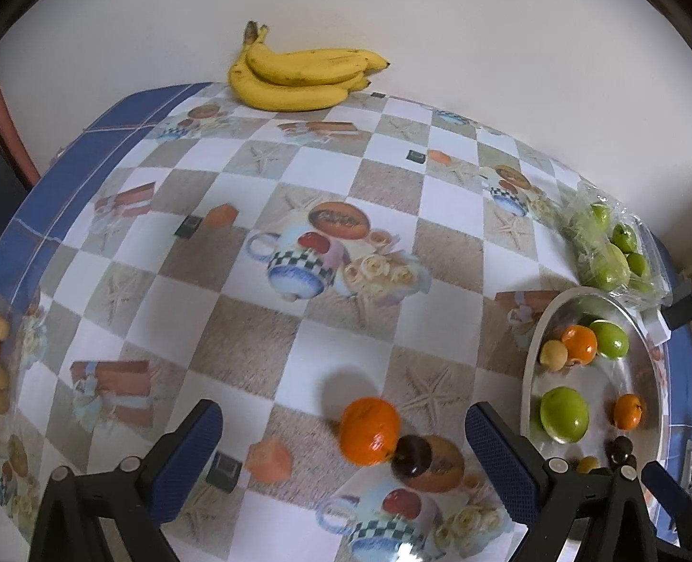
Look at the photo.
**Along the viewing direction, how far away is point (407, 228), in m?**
0.253

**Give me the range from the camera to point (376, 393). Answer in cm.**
18.3

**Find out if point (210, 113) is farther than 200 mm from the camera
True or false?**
true

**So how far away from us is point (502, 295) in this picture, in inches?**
9.0

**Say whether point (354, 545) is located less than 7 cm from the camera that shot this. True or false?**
false

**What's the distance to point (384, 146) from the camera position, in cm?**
31.1

